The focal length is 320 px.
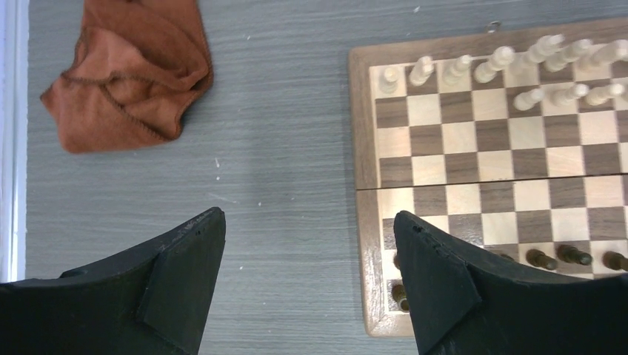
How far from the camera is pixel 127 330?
0.072 meters

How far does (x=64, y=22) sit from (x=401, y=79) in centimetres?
41.0

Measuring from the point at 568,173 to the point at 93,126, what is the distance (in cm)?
47.0

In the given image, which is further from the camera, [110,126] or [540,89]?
[110,126]

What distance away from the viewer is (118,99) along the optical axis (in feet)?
1.086

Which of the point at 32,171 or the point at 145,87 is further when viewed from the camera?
the point at 32,171

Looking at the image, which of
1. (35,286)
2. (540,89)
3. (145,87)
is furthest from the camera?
(145,87)

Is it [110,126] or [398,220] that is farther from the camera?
[110,126]

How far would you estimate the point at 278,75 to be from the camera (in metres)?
0.354

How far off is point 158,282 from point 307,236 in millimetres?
262

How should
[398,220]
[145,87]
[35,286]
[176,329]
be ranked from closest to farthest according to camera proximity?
[35,286]
[176,329]
[398,220]
[145,87]

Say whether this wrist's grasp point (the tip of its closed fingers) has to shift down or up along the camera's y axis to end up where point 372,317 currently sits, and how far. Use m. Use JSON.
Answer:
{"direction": "down", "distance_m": 0.116}

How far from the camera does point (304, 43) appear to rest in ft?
1.154

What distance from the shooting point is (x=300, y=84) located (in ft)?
1.150

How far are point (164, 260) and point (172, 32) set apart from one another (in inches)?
13.27

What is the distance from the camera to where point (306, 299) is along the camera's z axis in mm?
341

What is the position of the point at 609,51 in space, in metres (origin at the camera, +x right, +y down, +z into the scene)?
(0.246, -0.107, 0.264)

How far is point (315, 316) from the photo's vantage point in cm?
33.9

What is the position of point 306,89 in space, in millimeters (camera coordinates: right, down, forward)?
(-8, -98, 349)

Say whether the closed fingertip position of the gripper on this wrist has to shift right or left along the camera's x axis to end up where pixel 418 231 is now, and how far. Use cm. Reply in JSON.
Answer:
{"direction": "right", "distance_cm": 4.0}

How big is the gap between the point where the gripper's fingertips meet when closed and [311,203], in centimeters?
19.5

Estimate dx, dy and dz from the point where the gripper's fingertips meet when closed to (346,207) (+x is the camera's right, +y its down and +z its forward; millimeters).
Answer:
(37, 12, 190)

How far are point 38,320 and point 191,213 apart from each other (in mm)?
322

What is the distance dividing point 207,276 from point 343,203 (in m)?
0.228

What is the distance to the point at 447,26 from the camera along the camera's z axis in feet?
1.097

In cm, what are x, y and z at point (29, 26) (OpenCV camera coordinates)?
(-35.3, -19.1, 39.4)

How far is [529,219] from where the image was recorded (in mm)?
294
